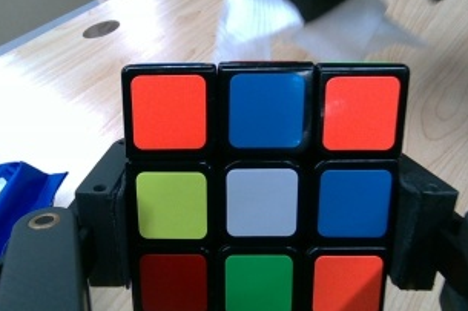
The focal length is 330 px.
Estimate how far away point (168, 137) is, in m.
0.08
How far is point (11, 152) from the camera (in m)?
0.27
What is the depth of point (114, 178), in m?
0.08
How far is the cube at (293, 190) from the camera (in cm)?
7.6
